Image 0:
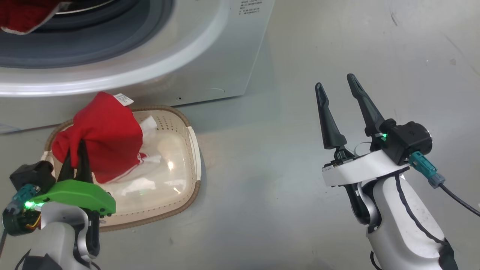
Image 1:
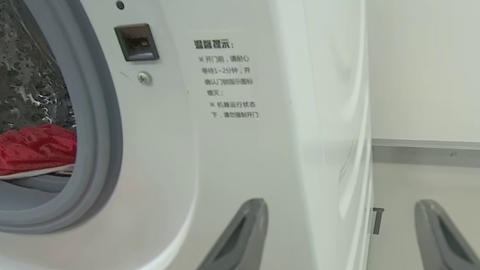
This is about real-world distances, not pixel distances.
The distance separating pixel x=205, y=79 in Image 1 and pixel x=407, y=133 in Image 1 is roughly 681 mm.
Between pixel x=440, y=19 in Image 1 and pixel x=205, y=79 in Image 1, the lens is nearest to pixel x=205, y=79 in Image 1.
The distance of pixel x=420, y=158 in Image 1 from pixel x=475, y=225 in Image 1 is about 261 mm.
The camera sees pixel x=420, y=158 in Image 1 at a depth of 868 mm.
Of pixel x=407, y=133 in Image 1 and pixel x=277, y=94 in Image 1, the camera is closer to pixel x=277, y=94 in Image 1.
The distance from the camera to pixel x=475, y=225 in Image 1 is 634 mm.
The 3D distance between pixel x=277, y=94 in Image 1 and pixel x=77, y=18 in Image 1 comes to 130 mm.
